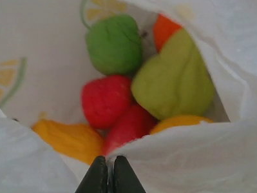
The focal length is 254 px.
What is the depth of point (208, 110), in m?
0.24
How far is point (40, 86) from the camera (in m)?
0.32
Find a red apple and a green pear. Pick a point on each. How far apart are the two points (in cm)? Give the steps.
Red apple: pixel (129, 127), depth ~ 23.5 cm
Green pear: pixel (173, 77), depth ~ 21.7 cm
Gap in the image plane ~ 5.8 cm
Depth gap = 23.5 - 21.7 = 1.8 cm
Total distance = sqrt(gap in the image plane**2 + depth gap**2) = sqrt(5.8**2 + 1.8**2) = 6.1 cm
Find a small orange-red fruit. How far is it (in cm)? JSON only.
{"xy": [165, 30], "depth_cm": 24.1}
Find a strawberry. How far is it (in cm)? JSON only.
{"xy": [105, 99], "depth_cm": 25.9}
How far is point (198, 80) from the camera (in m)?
0.22
